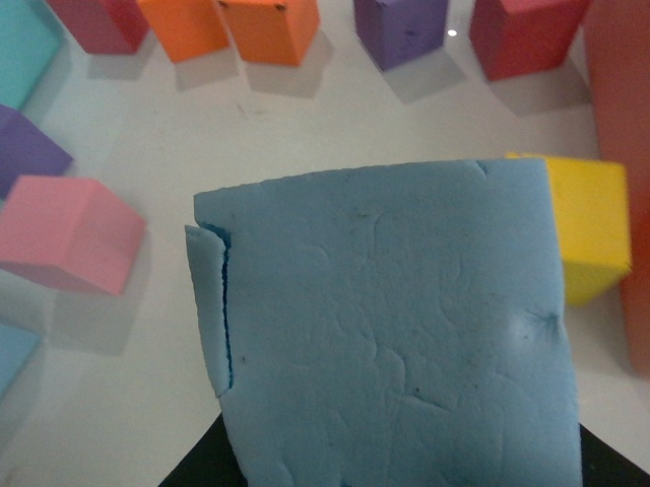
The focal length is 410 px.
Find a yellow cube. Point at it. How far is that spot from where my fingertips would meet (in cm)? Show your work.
Where the fingertips would meet: at (357, 339), depth ≈ 10.0 cm
Yellow cube: at (584, 228), depth ≈ 19.9 cm
Forward = object depth - fingertip depth = 19.9 - 10.0 = 9.9 cm
Right of the fingertips ≈ 12.0 cm
Down from the fingertips ≈ -3.2 cm
Total distance = sqrt(forward^2 + right^2 + down^2) = sqrt(9.9^2 + 12.0^2 + (-3.2)^2) = 15.9 cm
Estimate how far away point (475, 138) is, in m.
0.31
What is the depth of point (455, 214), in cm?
6.4
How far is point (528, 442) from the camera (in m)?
0.06
